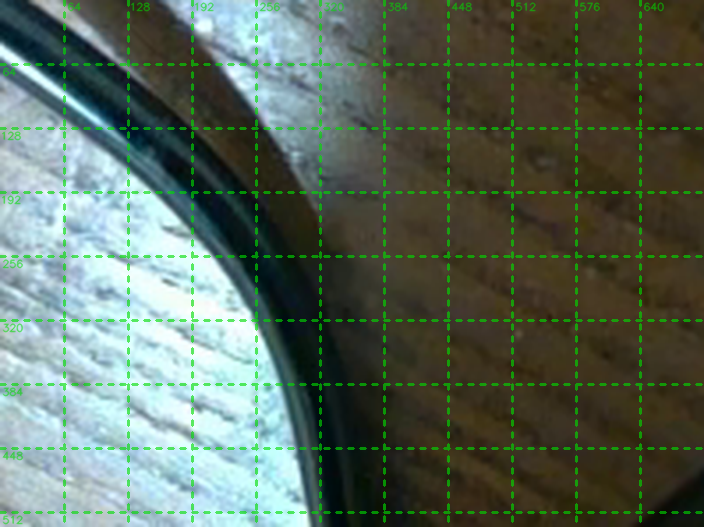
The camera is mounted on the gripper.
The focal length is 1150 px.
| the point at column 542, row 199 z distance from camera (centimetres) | 7 |
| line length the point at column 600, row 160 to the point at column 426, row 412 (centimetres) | 2 |
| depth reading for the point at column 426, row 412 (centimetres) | 8 |
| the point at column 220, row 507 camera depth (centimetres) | 9 |
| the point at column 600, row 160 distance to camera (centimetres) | 7 |
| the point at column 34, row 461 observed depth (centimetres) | 9 |
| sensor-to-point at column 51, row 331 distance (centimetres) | 8 |
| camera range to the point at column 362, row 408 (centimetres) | 8 |
